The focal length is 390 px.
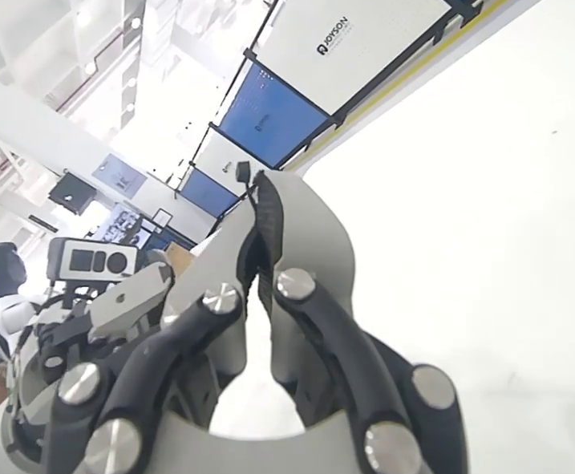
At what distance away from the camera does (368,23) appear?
237.5 cm

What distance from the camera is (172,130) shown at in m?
5.780

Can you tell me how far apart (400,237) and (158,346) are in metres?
0.320

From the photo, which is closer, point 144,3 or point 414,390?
point 414,390

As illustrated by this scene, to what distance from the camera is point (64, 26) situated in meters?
4.547

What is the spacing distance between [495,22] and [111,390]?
2.332m

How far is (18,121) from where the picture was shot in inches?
149.86

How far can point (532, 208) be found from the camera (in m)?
0.252

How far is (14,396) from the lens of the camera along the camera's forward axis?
0.790ft

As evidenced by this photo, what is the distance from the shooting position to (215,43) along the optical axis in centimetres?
590.0

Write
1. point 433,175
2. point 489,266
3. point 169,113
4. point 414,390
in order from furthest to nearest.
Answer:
point 169,113, point 433,175, point 489,266, point 414,390

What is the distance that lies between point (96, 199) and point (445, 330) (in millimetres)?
4726

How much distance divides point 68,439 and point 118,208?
4702 mm

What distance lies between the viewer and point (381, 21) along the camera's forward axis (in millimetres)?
2335

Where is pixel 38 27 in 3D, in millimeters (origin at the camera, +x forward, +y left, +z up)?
(4195, 3192, 2719)

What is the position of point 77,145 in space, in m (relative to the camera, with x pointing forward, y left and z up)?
(4.080, 2.500, 1.120)

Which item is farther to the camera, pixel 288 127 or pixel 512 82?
pixel 288 127

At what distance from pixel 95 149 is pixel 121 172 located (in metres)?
0.400

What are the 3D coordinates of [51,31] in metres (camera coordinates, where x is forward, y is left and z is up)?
(4.401, 3.161, 2.788)

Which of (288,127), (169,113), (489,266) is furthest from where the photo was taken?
(169,113)

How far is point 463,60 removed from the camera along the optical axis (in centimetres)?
43.8

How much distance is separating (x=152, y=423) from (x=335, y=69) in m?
3.099
